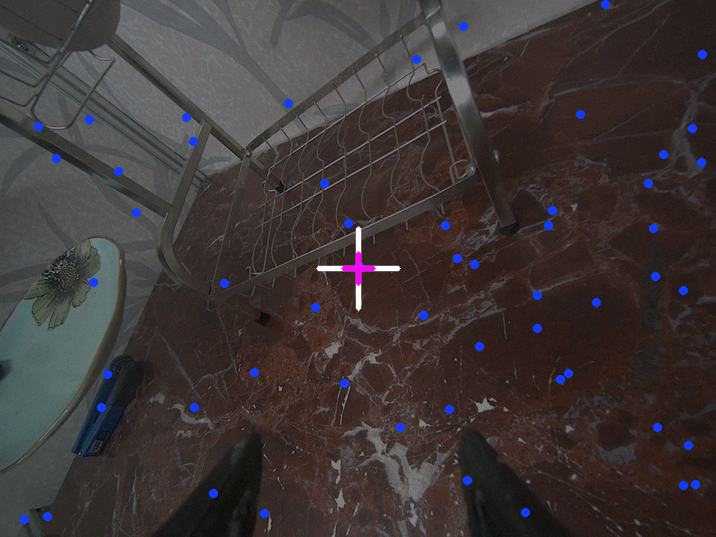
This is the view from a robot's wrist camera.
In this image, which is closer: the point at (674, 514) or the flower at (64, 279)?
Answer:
the point at (674, 514)
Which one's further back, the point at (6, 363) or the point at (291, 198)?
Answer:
the point at (291, 198)
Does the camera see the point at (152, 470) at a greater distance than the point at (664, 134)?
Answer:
yes
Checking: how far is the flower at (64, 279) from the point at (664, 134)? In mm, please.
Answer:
about 555 millimeters
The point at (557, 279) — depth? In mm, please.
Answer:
about 234 millimeters
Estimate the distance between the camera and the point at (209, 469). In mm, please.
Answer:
about 352 millimeters
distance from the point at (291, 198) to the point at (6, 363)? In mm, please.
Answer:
about 372 millimeters
